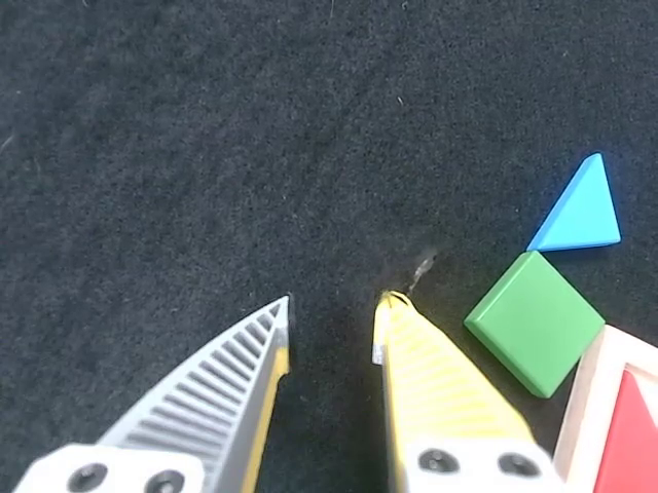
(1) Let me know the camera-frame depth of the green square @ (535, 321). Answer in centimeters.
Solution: Looks like 15.2 cm.
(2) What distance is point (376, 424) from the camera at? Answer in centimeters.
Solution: Looks like 14.5 cm.
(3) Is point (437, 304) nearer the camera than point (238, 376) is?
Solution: No.
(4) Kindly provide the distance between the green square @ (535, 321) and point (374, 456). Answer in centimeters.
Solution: That's roughly 6.7 cm.
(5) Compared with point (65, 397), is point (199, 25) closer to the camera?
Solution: No.
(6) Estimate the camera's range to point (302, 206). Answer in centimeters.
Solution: Maybe 15.3 cm.
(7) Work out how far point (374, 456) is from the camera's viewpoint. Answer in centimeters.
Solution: Point (374, 456) sits about 14.3 cm away.
